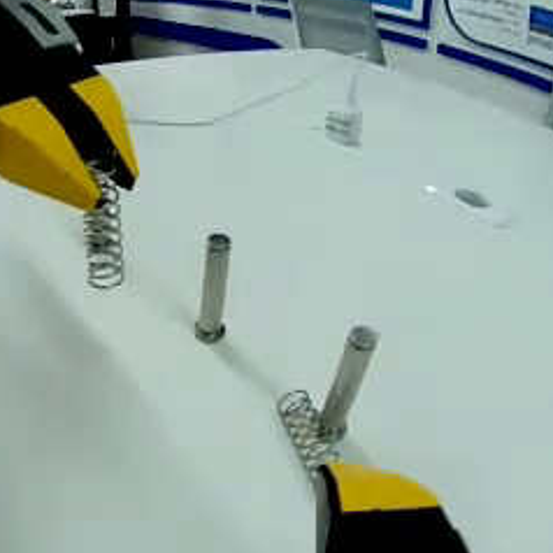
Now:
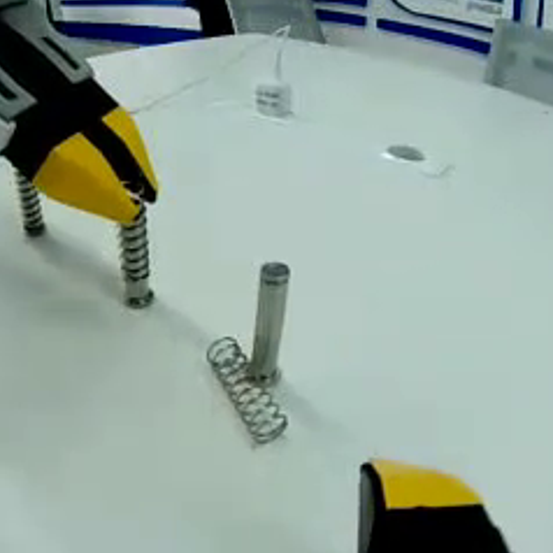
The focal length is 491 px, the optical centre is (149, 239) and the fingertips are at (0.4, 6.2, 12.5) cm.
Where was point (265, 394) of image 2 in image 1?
[329, 446]
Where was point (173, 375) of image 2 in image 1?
[237, 418]
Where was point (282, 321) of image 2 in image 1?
[359, 383]
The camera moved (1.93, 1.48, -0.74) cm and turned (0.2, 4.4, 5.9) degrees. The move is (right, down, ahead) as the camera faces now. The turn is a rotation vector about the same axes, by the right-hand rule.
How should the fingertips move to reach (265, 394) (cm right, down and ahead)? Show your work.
Match in image 1: (329, 446)
Lens distortion: too large to triangulate
Depth by eye ≈ 19.1 cm
Right of the camera ≈ 4.8 cm
Down from the camera ≈ 6.4 cm
Offset = (right, down, depth) − fingertips = (4.8, 6.4, 19.1) − (0.4, 6.2, 12.5) = (4.4, 0.2, 6.6) cm
Between the fingers? no
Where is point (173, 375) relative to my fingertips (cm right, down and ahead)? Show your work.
Match in image 1: (237, 418)
Lens distortion: too large to triangulate
Depth by eye ≈ 21.4 cm
Right of the camera ≈ 1.1 cm
Down from the camera ≈ 6.1 cm
Offset = (right, down, depth) − fingertips = (1.1, 6.1, 21.4) − (0.4, 6.2, 12.5) = (0.7, -0.1, 8.9) cm
Between the fingers? no
